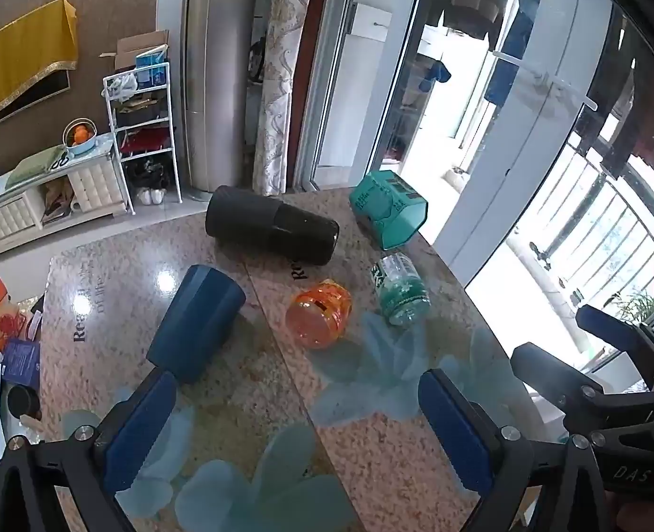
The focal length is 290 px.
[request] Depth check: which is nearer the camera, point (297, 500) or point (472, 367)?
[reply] point (297, 500)
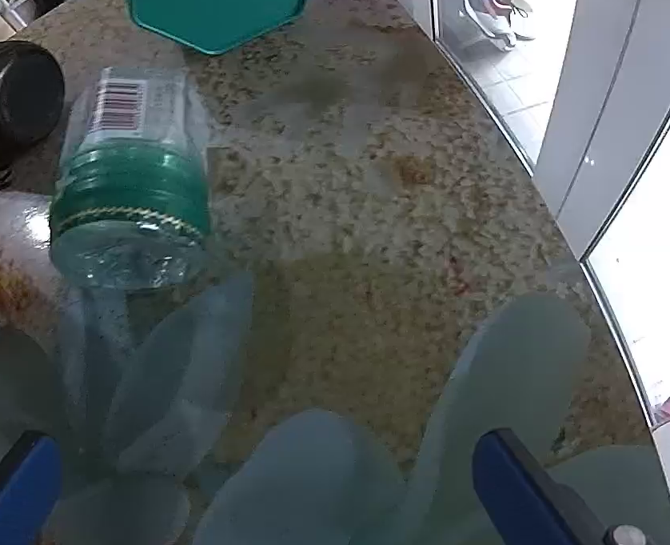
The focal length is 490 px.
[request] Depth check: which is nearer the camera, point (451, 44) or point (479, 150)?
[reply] point (479, 150)
